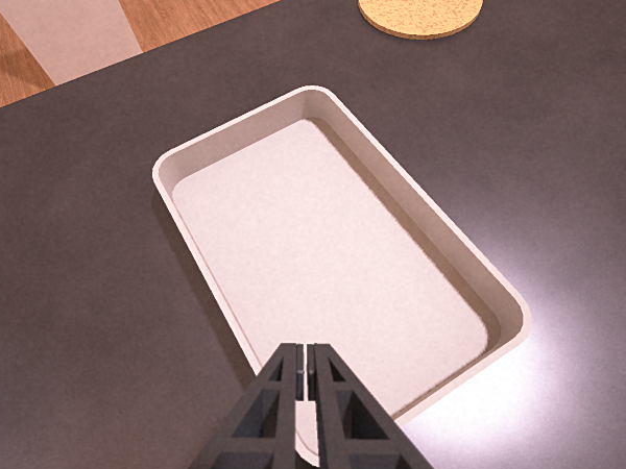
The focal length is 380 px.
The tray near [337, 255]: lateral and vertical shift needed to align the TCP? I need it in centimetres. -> Right by 2.1 cm, up by 0.3 cm.
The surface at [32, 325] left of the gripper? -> Yes.
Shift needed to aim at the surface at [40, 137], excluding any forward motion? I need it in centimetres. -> Left by 19.9 cm, up by 7.8 cm.
